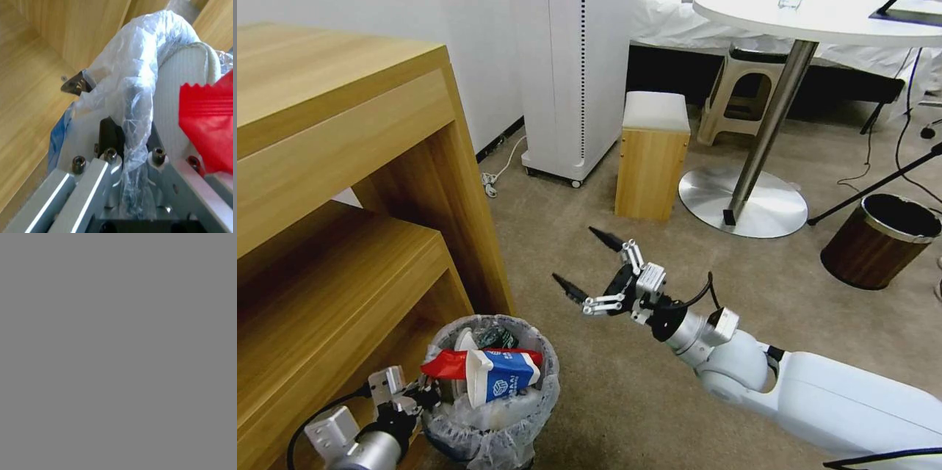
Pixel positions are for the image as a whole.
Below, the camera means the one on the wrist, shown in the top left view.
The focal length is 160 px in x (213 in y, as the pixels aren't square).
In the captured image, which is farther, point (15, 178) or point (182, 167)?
point (15, 178)

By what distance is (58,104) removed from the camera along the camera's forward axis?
35.3 centimetres

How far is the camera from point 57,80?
0.38 meters

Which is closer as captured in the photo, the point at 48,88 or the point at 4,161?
the point at 4,161

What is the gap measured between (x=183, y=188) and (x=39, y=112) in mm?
317

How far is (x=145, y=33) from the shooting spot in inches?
5.19

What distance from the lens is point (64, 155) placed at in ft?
0.47

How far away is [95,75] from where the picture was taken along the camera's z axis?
15.9 centimetres

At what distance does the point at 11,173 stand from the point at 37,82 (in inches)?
6.24

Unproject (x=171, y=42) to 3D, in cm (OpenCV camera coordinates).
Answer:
(5.4, -5.4, 15.7)

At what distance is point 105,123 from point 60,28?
0.31 m

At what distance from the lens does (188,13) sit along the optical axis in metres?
1.09

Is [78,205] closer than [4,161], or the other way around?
[78,205]

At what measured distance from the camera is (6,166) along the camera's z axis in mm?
264

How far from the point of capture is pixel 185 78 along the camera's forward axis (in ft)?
0.52

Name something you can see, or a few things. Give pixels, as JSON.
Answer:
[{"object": "red wrapper", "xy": [226, 120]}, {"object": "white slipper", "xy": [178, 83]}, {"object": "liner", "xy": [129, 74]}]

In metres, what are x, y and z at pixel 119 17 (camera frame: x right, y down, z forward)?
(0.005, -0.134, 0.285)

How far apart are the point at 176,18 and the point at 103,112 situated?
97 millimetres
